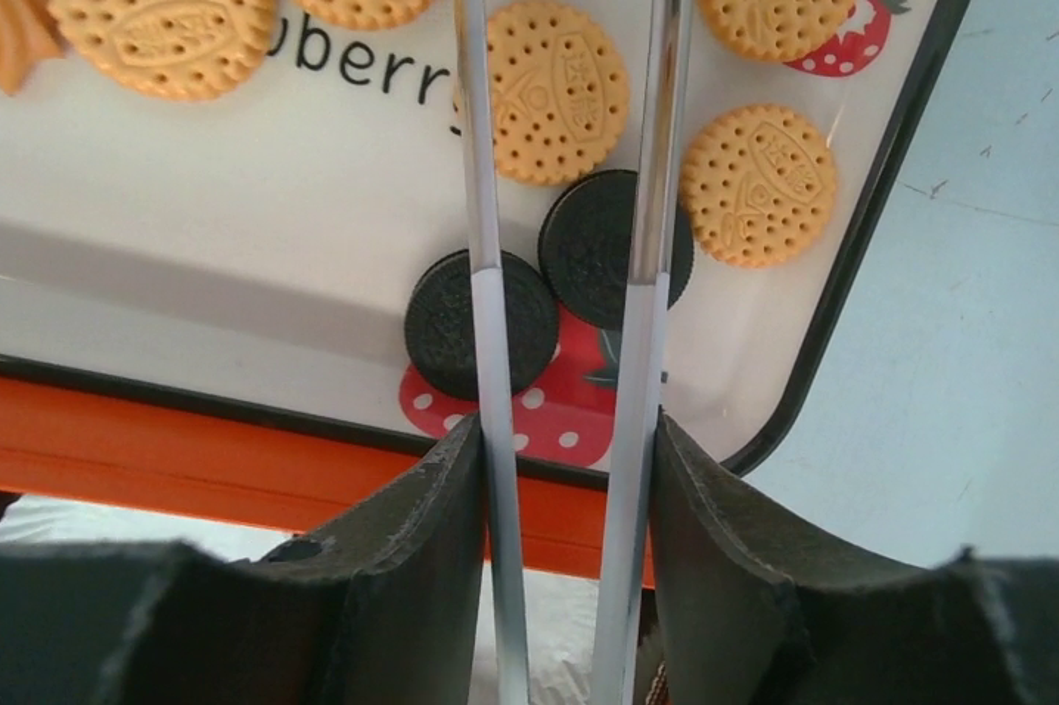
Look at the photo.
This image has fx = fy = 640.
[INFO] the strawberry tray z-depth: 0.178 m.
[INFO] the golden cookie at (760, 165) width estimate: 0.047 m.
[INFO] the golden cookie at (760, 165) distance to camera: 0.188 m.
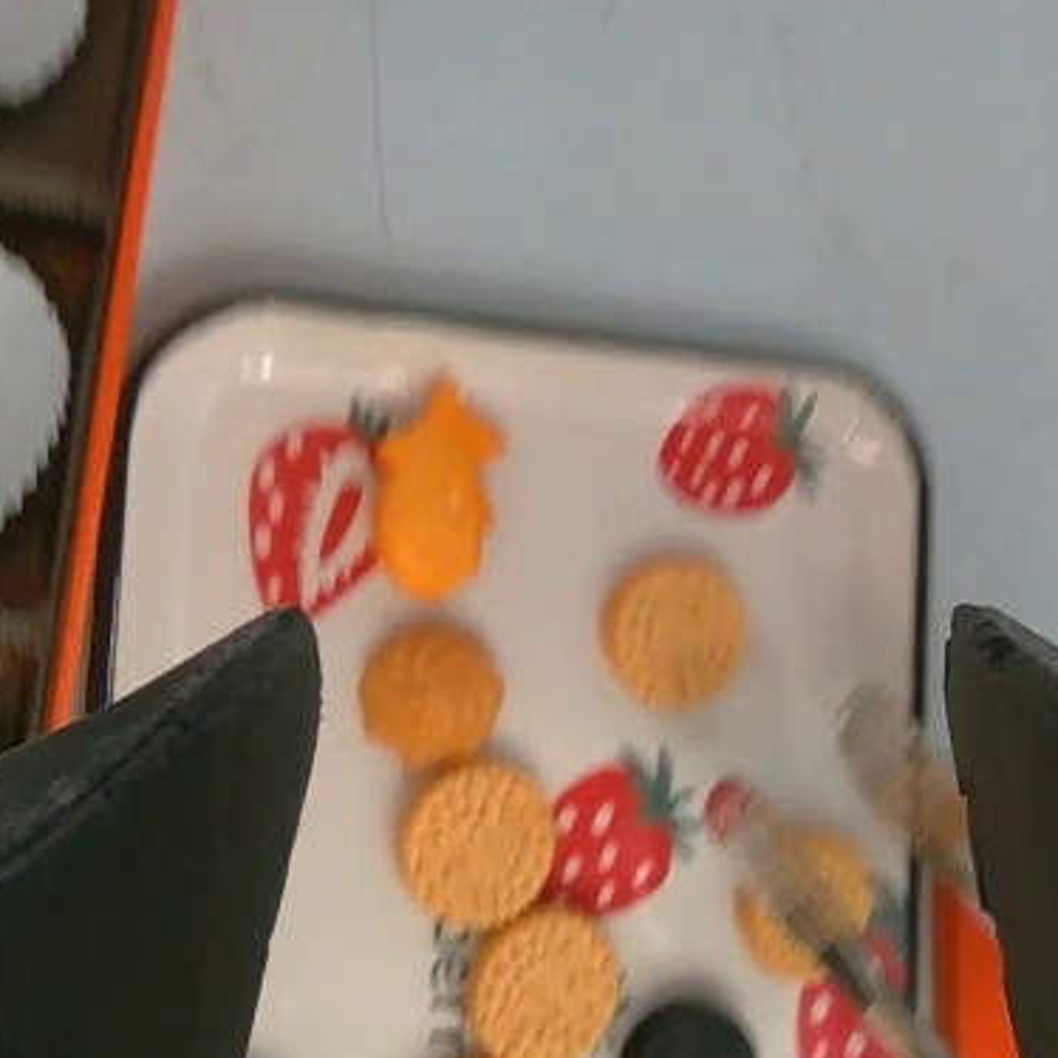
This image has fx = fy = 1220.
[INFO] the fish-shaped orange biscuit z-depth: 0.347 m.
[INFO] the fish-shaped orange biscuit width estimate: 0.030 m.
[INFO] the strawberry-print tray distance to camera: 0.409 m.
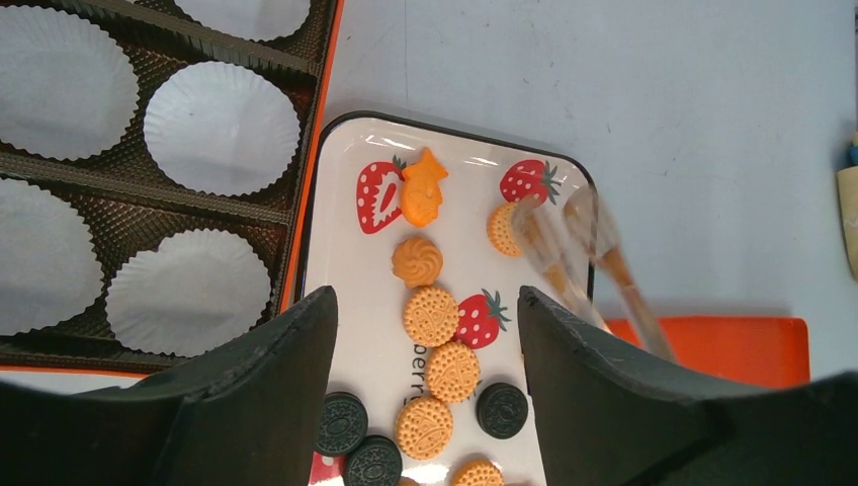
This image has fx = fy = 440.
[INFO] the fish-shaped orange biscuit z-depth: 0.345 m.
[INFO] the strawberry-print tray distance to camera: 0.392 m.
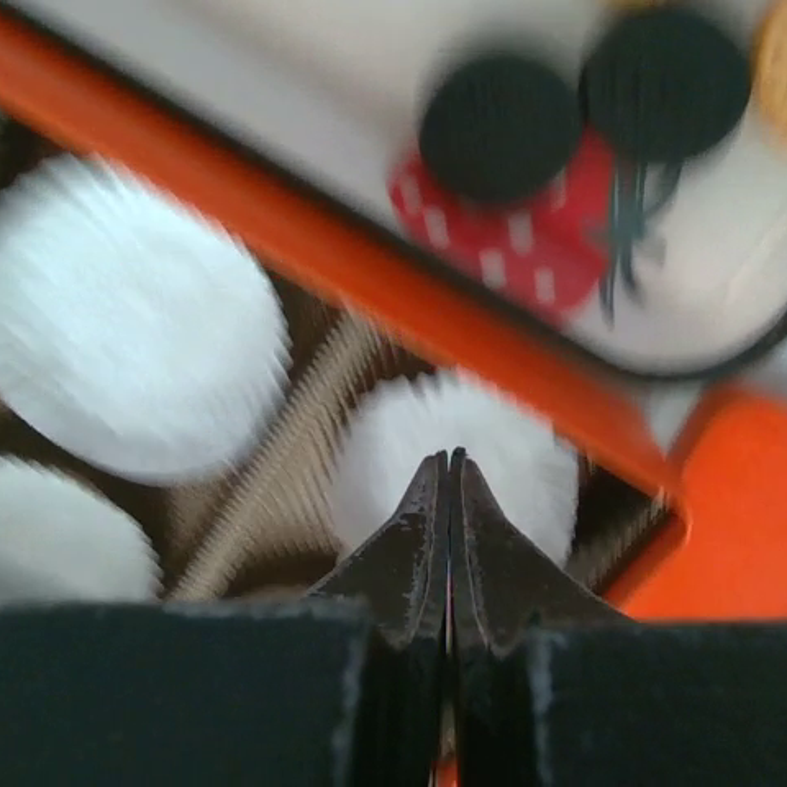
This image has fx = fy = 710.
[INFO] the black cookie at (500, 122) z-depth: 0.194 m.
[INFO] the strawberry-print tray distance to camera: 0.196 m.
